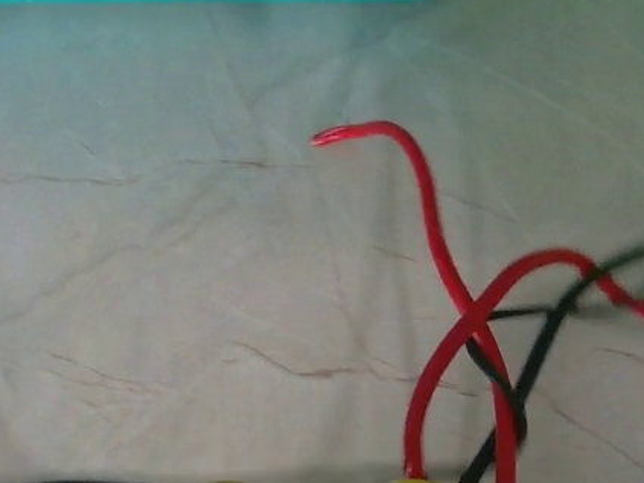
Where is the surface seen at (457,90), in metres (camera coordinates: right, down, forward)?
(0.031, -0.035, 0.142)

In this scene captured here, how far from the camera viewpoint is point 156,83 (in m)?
0.164

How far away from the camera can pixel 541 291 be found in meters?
0.127

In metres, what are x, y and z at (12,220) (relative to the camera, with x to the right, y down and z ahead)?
(-0.088, -0.006, 0.168)

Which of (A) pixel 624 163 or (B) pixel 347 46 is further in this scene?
(B) pixel 347 46

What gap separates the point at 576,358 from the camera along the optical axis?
0.403 ft

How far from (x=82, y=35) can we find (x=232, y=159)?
6.4 cm

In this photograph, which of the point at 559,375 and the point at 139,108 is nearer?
the point at 559,375

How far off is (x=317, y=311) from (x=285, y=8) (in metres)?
0.079

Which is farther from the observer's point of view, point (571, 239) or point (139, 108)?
point (139, 108)

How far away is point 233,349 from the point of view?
14.2 cm

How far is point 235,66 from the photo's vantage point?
159 millimetres

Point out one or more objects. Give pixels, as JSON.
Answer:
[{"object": "red cable", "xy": [437, 239]}]

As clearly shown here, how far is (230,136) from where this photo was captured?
0.508 feet

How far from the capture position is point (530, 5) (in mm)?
142

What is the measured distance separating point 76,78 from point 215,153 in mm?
52

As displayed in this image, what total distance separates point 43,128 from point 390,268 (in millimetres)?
109

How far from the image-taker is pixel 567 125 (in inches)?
5.27
